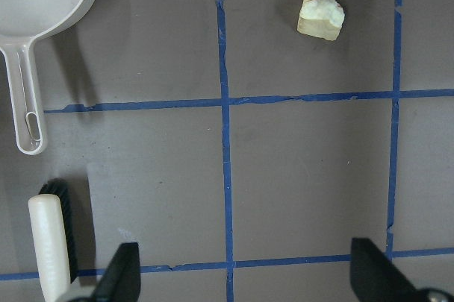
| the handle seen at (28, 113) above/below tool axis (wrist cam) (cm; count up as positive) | 4.2 |
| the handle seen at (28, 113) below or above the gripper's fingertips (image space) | above |
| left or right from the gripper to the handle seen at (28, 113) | left |
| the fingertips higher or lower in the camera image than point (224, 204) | lower |
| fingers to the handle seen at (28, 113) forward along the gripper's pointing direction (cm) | 23.8 |
